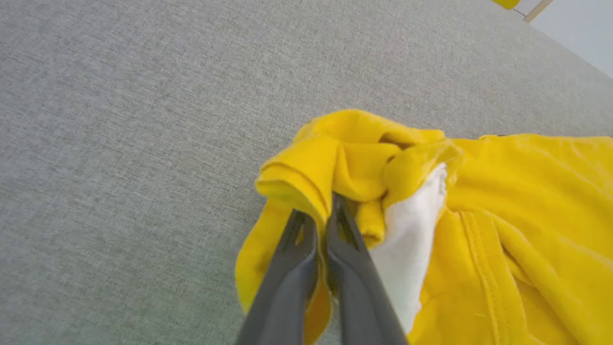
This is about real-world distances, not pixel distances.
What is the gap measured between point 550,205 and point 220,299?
7.58 inches

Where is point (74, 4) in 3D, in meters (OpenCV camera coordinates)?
(-0.121, -0.088, 0.163)

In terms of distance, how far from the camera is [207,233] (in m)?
0.134

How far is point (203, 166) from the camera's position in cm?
14.5

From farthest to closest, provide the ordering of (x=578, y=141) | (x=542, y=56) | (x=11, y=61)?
1. (x=542, y=56)
2. (x=578, y=141)
3. (x=11, y=61)

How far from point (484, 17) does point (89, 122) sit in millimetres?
319

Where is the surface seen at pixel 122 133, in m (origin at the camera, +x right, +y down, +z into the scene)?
(-0.083, -0.018, 0.143)

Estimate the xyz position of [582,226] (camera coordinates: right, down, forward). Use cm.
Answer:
(17.1, 3.3, 18.8)

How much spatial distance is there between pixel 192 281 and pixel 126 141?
69mm

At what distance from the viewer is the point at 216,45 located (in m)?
0.175

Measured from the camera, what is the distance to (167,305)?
122 millimetres

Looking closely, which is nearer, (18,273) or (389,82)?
(18,273)

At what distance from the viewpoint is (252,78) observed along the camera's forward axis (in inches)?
6.75

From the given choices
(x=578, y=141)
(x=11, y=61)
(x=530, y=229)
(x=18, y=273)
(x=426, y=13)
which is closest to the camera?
(x=18, y=273)

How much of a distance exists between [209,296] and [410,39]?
21.0cm

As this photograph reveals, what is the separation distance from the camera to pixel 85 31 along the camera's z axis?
0.159 m

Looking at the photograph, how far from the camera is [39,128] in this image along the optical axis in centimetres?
13.4

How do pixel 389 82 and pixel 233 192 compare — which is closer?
pixel 233 192

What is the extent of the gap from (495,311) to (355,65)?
0.151 metres

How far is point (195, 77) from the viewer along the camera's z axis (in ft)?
0.538

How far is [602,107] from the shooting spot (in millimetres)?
285

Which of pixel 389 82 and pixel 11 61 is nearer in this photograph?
pixel 11 61

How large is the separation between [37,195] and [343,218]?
0.402 feet
